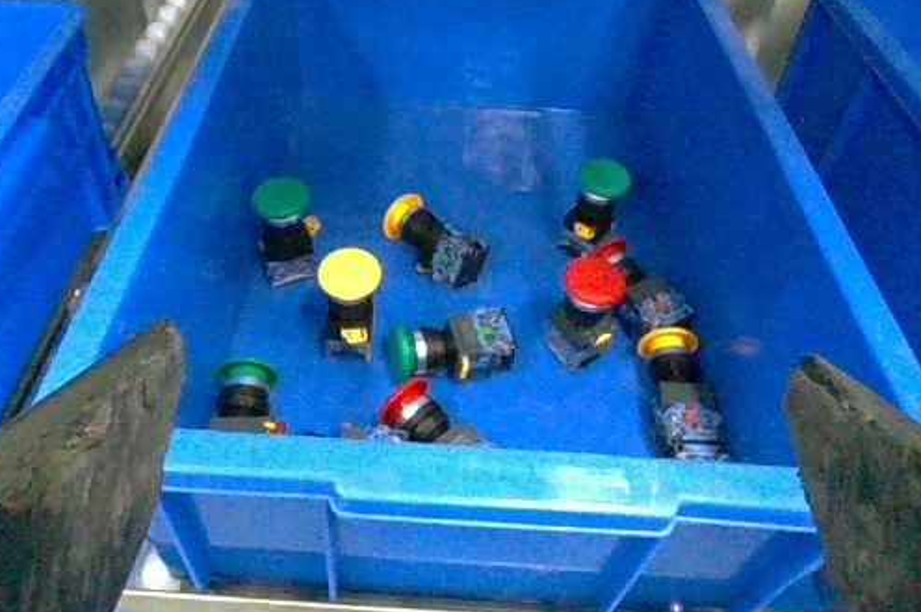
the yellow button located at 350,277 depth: 46.5 centimetres
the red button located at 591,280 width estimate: 4.1 centimetres
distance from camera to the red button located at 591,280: 47.0 centimetres
